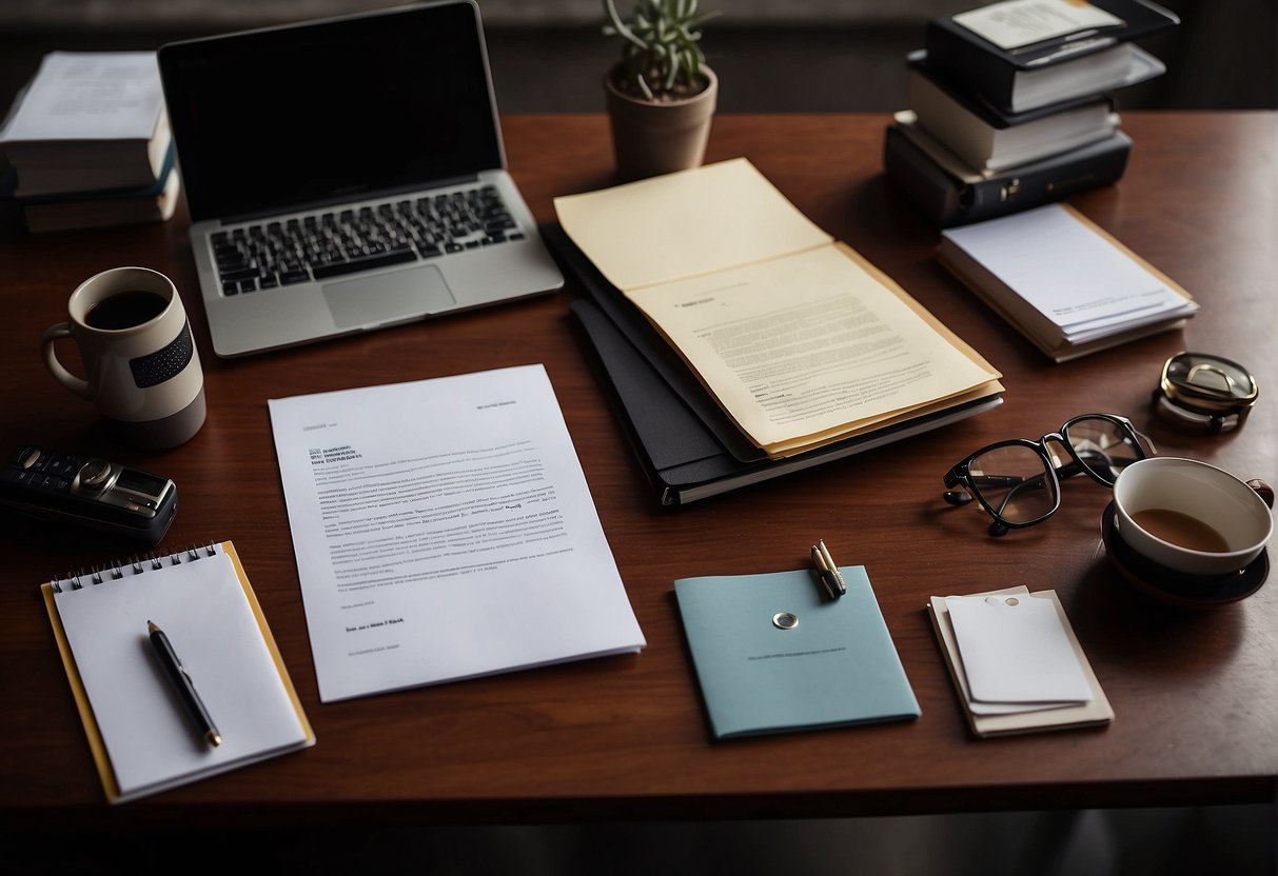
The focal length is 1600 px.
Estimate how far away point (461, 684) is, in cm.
106.9
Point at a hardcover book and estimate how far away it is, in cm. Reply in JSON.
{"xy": [990, 190], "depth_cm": 141.5}
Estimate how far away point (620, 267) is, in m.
1.35
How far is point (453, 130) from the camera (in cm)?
143.8
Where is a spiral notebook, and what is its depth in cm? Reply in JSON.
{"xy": [141, 684], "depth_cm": 105.8}
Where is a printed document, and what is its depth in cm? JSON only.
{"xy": [773, 307], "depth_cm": 130.9}
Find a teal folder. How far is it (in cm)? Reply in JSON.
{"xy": [792, 653], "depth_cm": 108.3}
